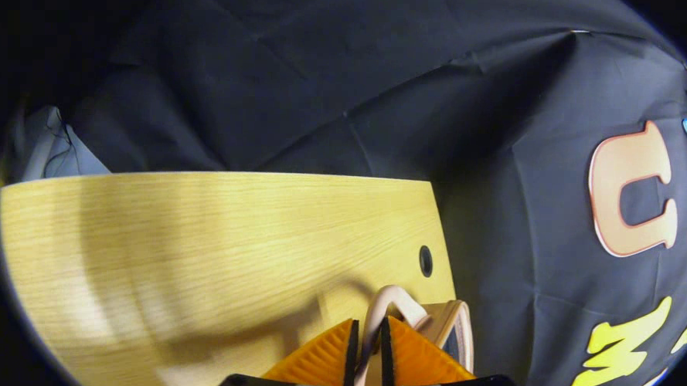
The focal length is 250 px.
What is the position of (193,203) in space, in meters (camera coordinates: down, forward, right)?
(0.004, 0.112, -0.079)

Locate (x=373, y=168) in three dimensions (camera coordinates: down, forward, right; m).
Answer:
(-0.061, 0.528, 0.065)

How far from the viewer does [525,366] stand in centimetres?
29.2

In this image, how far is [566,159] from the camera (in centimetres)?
28.3

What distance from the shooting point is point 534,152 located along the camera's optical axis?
12.55 inches

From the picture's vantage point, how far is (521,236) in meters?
0.338

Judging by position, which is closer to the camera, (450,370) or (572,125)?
(450,370)

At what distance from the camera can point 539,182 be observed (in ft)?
1.037

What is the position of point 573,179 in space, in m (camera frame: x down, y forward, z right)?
(-0.040, 0.277, 0.379)

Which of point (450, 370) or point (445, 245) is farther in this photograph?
point (445, 245)

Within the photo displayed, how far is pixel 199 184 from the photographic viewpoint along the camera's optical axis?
0.383 feet

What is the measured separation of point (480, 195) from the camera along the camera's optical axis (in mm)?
387

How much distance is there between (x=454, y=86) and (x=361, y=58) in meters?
0.182

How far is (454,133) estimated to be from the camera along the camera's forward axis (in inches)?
16.40

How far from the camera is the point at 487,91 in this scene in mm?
364

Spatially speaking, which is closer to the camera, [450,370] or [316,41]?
[450,370]

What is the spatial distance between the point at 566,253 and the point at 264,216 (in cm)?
46.2

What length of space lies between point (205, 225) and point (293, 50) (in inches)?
16.19

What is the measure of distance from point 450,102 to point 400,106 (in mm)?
99

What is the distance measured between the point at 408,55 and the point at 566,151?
1.116 feet

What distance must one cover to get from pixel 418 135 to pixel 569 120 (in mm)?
302
